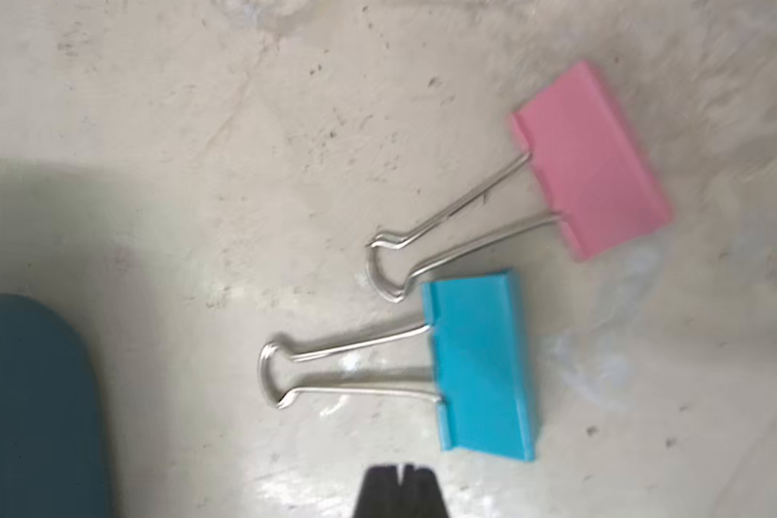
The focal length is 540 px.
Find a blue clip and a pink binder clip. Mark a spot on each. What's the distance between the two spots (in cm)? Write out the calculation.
Blue clip: pixel (475, 319), depth ~ 16.7 cm
Pink binder clip: pixel (608, 204), depth ~ 16.4 cm
Offset across the image ~ 5.2 cm
Depth offset = 16.7 - 16.4 = 0.3 cm
Straight-line distance = sqrt(offset across the image**2 + depth offset**2) = sqrt(5.2**2 + 0.3**2) = 5.2 cm
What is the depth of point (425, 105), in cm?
19.1
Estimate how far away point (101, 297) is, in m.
0.214
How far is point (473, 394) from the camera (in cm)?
16.9
